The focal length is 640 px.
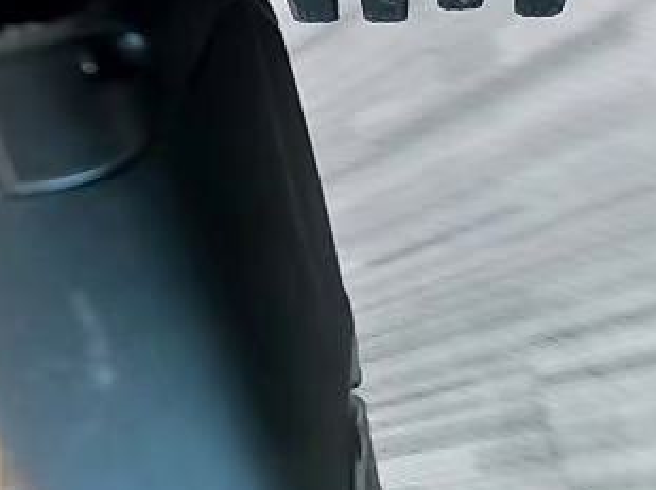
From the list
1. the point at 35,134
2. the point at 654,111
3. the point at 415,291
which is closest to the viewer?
the point at 35,134

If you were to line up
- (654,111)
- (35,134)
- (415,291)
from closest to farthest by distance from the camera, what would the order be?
(35,134) < (654,111) < (415,291)

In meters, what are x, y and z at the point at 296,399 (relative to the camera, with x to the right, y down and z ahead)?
(-0.003, 0.014, 0.065)

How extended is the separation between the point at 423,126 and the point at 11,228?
29.21 inches

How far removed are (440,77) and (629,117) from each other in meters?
0.241

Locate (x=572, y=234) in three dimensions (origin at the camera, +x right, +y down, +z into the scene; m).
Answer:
(0.249, -0.009, 0.634)

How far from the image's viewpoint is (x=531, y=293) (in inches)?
26.20

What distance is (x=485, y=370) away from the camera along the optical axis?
2.308 ft

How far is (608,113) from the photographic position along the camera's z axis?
60.4 centimetres

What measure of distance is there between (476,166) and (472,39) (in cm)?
15.3

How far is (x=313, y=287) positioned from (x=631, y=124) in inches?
24.14

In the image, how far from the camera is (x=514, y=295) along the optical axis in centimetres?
67.8

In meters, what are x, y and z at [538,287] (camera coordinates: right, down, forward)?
(0.219, 0.045, 0.660)

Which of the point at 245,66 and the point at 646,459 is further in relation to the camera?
the point at 646,459

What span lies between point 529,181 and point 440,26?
23.2 centimetres

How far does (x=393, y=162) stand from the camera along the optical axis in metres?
0.794

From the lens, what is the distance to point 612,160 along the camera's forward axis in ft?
1.979

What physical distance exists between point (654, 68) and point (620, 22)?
2.48 inches

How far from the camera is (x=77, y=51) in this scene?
0.045 m

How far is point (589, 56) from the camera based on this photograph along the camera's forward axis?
61.8cm

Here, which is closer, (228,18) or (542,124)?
(228,18)

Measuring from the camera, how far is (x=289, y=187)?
0.207 feet

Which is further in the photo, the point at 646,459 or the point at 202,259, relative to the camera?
the point at 646,459
